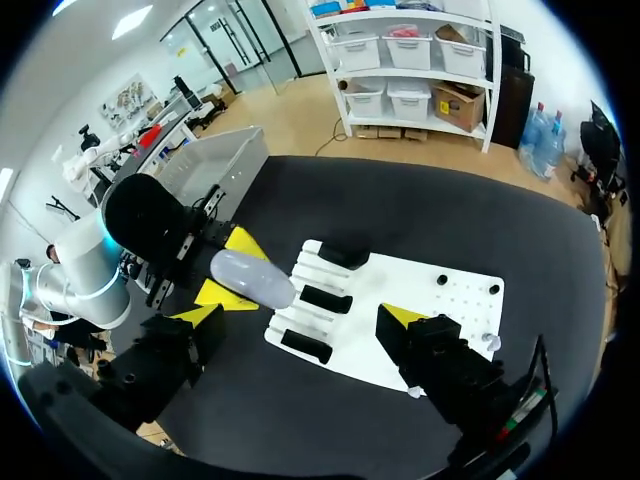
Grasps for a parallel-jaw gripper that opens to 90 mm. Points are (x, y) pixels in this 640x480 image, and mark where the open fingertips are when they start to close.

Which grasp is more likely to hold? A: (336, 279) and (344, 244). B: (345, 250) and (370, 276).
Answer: A

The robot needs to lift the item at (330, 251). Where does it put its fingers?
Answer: [[340, 277], [349, 246]]

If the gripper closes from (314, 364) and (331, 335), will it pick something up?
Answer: Yes

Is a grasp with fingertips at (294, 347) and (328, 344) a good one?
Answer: No

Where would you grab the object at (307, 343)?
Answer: [[304, 361], [317, 330]]

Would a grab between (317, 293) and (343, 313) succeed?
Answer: No

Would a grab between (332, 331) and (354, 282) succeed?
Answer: Yes

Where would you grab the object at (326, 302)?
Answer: [[322, 318], [334, 286]]

